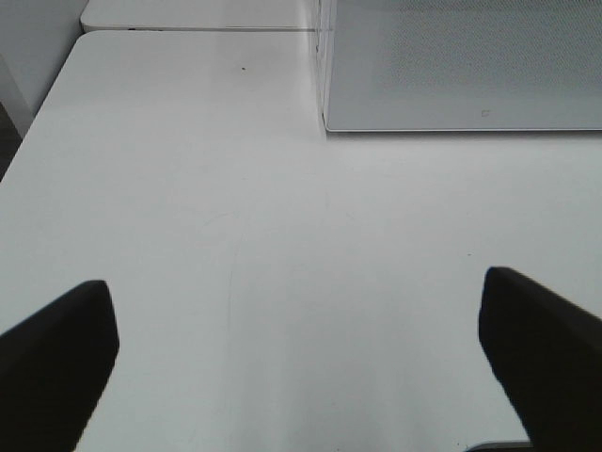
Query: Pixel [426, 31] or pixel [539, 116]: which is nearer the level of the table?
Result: pixel [539, 116]
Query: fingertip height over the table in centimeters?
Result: 24.4
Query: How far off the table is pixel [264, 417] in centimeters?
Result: 0.0
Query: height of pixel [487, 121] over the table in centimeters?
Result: 2.8
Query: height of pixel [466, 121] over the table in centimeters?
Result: 2.8
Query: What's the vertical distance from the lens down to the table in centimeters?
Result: 35.5
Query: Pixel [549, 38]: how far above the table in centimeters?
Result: 13.0
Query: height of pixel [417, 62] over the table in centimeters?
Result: 10.6
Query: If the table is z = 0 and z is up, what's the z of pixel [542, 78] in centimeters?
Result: 8.5
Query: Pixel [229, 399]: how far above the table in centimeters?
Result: 0.0
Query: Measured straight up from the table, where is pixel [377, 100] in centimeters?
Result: 6.0
